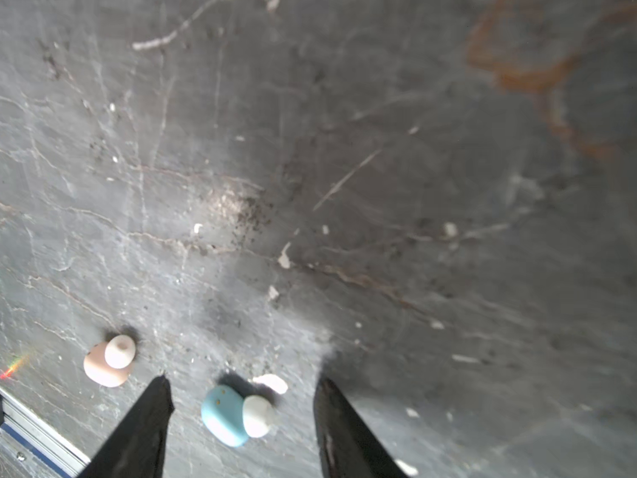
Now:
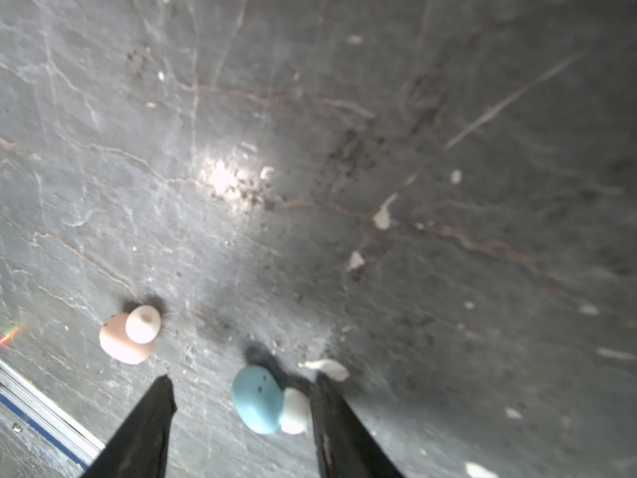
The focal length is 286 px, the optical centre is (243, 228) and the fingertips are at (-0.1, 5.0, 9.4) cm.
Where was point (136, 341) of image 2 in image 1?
[114, 367]
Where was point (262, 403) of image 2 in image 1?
[224, 417]
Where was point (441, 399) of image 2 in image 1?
[359, 404]
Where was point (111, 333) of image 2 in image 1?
[92, 361]
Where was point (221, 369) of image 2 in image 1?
[189, 388]
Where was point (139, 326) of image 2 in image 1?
[115, 353]
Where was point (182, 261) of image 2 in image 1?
[147, 297]
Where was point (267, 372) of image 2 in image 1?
[227, 388]
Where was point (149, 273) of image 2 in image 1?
[123, 307]
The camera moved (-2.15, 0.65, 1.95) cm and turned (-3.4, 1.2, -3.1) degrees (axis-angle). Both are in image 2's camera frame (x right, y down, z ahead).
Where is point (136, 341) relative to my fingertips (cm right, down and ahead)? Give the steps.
Match in image 1: (114, 367)
Lens distortion: small
Without the rotation = (114, 367) rotated by (3.4, -1.2, 3.1) degrees = (103, 341)
Parallax in x = 103 − 136 = -33 px
Pixels from centre = 103 − 243 = -140 px
Depth = (focal length × move right − pixels from centre × move ahead) ÷ parallax = (286 × (-2.15) − (-140) × 1.95) ÷ (-33) = (-614.9 − (-273)) ÷ (-33) = -341.9 ÷ (-33) = 10.4 cm
Right of the camera ≈ -3.9 cm
Down from the camera ≈ 3.8 cm
From the fingertips = (right, down, depth) − fingertips = (-3.9, 3.8, 10.4) − (-0.1, 5.0, 9.4) = (-3.8, -1.2, 1.0) cm
Would closing now pinch that exact spot? maybe
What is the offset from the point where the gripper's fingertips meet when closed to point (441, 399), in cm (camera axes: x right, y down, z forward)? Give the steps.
Match in image 1: (359, 404)
Lens distortion: small
Without the rotation = (359, 404) rotated by (3.4, -1.2, 3.1) degrees = (339, 386)
Parallax in x = 339 − 441 = -102 px
Pixels from centre = 339 − 243 = 96 px
Depth = (focal length × move right − pixels from centre × move ahead) ÷ parallax = (286 × (-2.15) − 96 × 1.95) ÷ (-102) = (-614.9 − 187.2) ÷ (-102) = -802.1 ÷ (-102) = 7.9 cm
Right of the camera ≈ 5.5 cm
Down from the camera ≈ 4.4 cm
From the fingertips = (right, down, depth) − fingertips = (5.5, 4.4, 7.9) − (-0.1, 5.0, 9.4) = (5.6, -0.6, -1.5) cm
Would closing now pinch that exact spot? no
